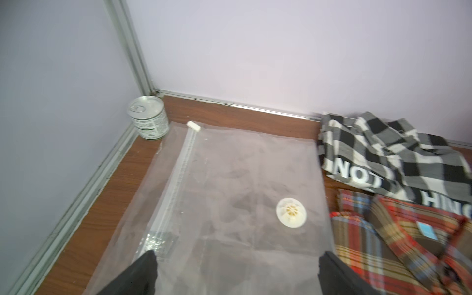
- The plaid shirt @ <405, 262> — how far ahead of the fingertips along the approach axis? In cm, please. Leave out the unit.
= 9.7
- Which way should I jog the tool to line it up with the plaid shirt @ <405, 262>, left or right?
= right
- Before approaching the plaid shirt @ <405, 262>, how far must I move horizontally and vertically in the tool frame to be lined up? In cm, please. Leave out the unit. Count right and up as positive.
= [26.4, -16.3]
